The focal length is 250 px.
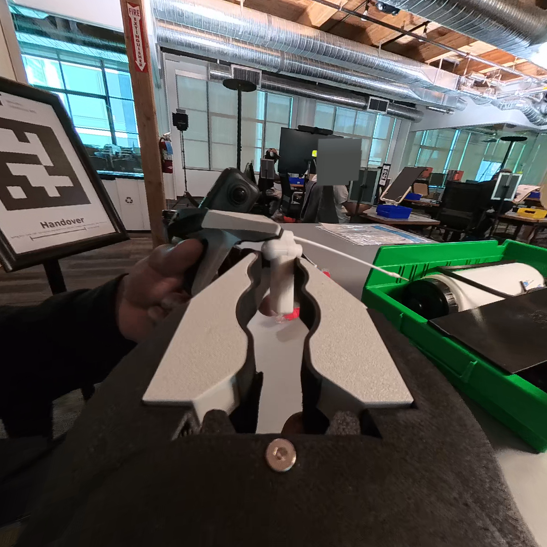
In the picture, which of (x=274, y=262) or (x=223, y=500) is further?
(x=274, y=262)

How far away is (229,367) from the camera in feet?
0.235

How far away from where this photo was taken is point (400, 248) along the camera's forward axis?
0.317 meters

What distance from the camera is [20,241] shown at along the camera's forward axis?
1.386ft

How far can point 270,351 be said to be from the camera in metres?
0.270

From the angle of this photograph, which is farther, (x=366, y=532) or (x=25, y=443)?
(x=25, y=443)

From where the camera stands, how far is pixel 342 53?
4321 mm

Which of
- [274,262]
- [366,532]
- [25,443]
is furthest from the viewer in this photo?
[25,443]

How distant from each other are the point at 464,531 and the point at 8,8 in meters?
4.781

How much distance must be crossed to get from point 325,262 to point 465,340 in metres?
0.347

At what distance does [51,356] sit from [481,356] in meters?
0.378

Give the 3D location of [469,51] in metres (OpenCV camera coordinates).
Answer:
(3.307, -3.713, 4.261)

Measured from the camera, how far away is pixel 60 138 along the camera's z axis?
1.737 ft

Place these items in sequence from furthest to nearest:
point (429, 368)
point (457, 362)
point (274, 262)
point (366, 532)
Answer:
point (457, 362) > point (274, 262) > point (429, 368) > point (366, 532)

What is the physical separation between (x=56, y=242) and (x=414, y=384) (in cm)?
59.5

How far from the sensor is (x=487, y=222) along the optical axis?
3.556 m

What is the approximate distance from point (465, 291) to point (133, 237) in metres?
3.909

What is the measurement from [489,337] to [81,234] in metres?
0.660

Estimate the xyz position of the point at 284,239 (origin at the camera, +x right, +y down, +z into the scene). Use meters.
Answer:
(0.006, -0.018, 0.137)

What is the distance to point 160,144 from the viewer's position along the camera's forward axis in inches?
105.87

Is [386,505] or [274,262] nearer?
[386,505]

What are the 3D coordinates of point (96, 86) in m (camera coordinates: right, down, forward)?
(-2.889, -3.058, 4.347)

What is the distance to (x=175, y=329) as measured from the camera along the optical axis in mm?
85
